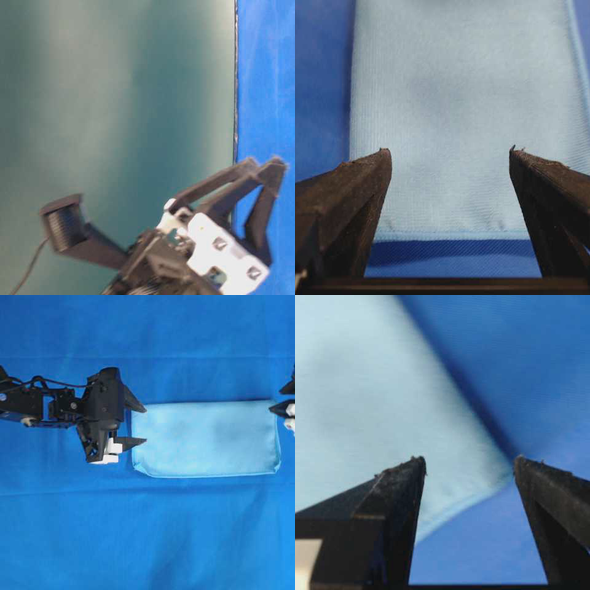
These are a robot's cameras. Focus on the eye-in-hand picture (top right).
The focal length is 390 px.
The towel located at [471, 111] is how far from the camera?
It's 242 mm away.
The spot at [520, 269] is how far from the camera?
It's 218 mm away.
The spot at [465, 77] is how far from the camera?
It's 251 mm away.
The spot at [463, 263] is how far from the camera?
It's 221 mm away.
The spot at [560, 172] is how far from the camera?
It's 116 mm away.
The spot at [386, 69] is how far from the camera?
It's 255 mm away.
